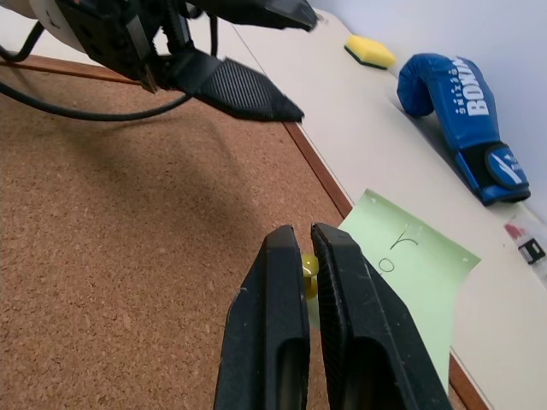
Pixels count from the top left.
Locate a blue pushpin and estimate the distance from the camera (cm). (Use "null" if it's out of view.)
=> null
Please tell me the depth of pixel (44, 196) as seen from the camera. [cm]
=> 18.9cm, roughly.
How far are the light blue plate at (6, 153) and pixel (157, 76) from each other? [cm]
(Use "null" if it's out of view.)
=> null
